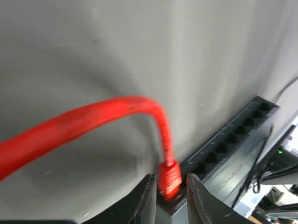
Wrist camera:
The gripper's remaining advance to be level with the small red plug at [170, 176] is 6 millimetres.
